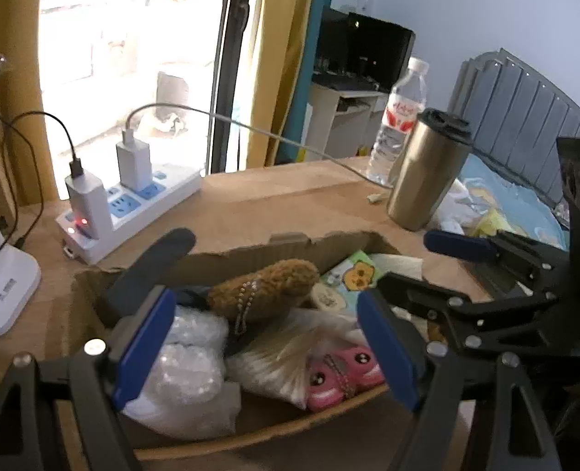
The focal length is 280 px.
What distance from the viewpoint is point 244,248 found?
7.99 inches

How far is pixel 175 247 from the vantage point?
0.573 feet

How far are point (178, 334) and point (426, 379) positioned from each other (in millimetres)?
132

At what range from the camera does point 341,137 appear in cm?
141.8

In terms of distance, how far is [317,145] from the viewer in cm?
125.5

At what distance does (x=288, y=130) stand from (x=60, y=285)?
1013mm

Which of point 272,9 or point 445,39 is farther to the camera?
point 445,39

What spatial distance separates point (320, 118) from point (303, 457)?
4.007 feet

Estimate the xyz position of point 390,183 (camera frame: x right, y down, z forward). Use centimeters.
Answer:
(16.2, -8.1, 42.6)

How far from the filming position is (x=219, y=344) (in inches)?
6.43

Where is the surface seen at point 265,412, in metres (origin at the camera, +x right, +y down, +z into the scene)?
(-0.015, 0.131, 0.178)

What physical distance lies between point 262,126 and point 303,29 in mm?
385

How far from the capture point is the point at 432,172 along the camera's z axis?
0.322 meters

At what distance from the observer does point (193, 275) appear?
19.2cm

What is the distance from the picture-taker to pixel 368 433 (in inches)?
7.00

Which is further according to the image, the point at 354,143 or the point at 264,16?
the point at 354,143

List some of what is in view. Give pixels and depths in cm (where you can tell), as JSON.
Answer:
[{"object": "brown plush", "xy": [265, 287], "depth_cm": 17.5}, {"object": "yellow cartoon", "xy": [353, 278], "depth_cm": 23.3}, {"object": "clear plastic bag", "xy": [183, 376]}, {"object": "white power strip", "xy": [132, 211], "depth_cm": 26.6}, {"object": "pink plush", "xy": [341, 374], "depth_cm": 17.3}, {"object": "steel tumbler", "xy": [426, 170], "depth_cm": 32.5}]

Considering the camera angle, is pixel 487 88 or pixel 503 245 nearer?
pixel 503 245
